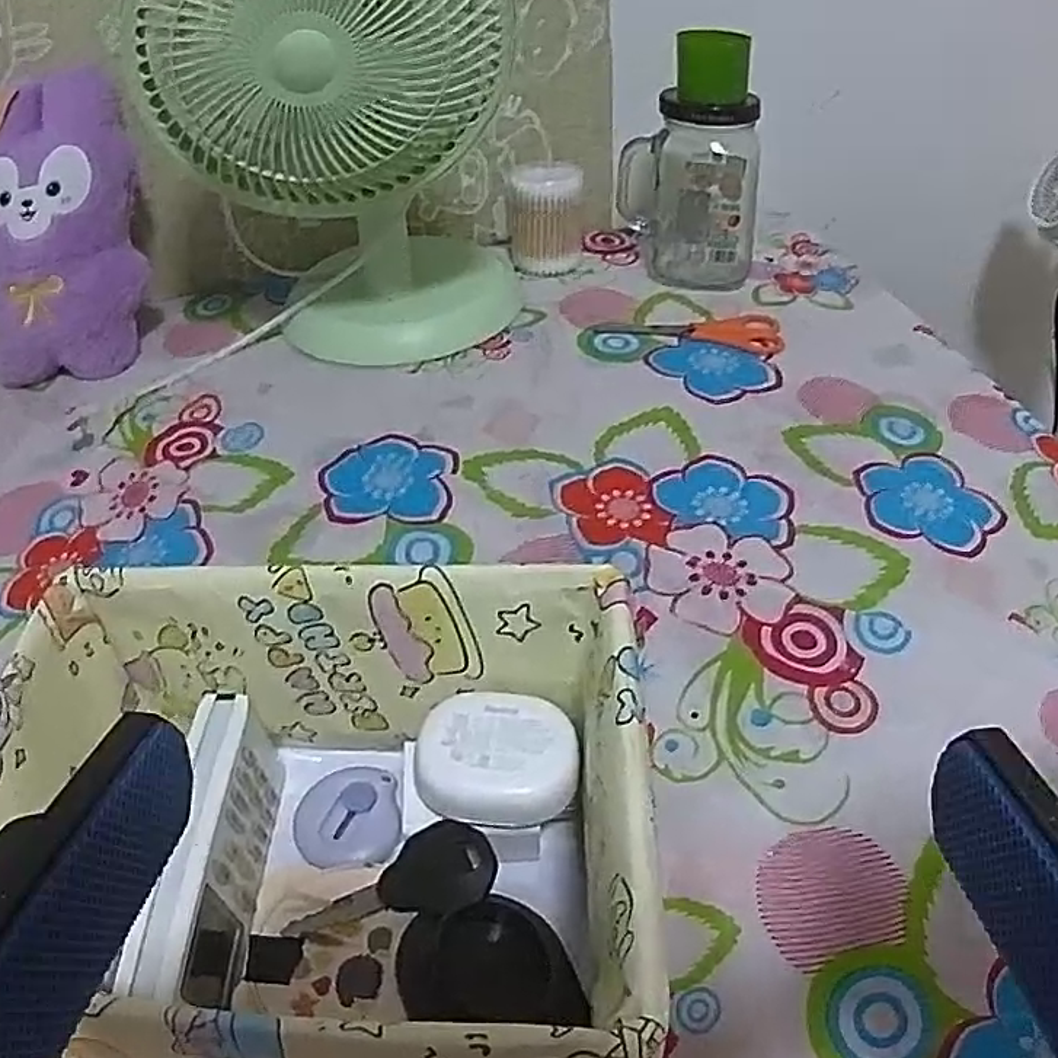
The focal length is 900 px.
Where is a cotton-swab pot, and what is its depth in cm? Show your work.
Position in the image: (546, 214)
Endpoints: (544, 163), (544, 277)
Apparent size = 277 − 163 = 114 px
Physical size ≈ 8.7 cm
Distance from the camera = focal length × physical size / apparent size = 900 × 8.7 / 114 = 68.7 cm
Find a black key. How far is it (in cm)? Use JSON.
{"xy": [435, 876], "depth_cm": 25.3}
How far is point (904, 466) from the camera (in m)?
0.470
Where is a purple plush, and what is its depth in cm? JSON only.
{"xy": [53, 219], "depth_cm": 51.9}
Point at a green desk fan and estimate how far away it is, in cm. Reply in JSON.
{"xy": [329, 61], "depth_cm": 41.1}
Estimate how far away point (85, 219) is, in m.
0.529
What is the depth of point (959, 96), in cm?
76.2
